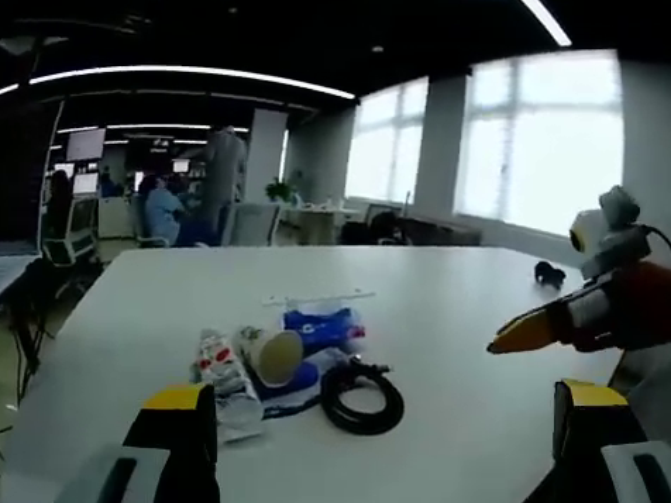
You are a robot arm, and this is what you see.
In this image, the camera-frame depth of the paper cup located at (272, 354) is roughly 33.3 centimetres.
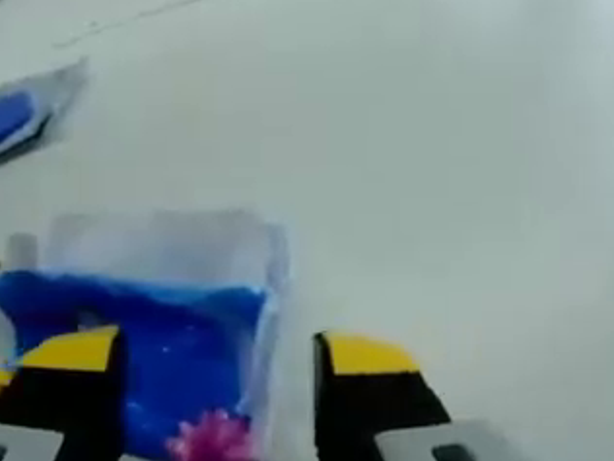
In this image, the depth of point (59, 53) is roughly 38.8 centimetres.
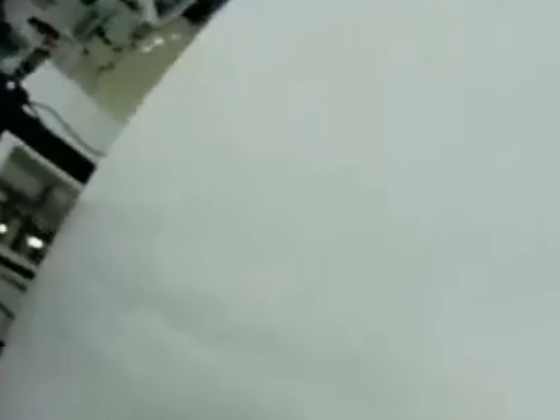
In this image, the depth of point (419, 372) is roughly 12.9 centimetres.
